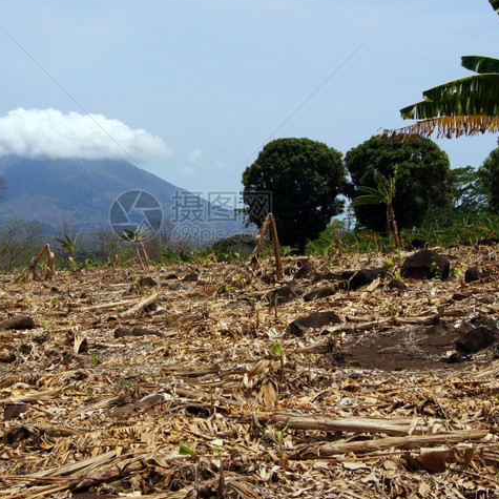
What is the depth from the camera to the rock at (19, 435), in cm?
518.0
